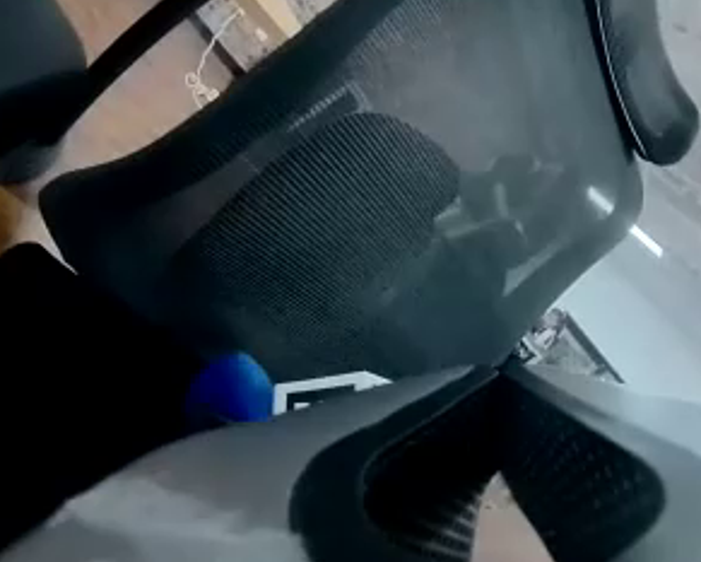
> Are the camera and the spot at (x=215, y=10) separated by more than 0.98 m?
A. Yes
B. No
A. Yes
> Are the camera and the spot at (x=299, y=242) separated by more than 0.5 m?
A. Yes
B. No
B. No
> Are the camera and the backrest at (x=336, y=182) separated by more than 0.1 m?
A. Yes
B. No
A. Yes
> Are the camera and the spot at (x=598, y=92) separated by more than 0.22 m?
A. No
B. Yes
B. Yes
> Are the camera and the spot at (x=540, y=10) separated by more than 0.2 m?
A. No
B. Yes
B. Yes
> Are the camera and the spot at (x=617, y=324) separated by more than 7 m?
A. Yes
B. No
B. No
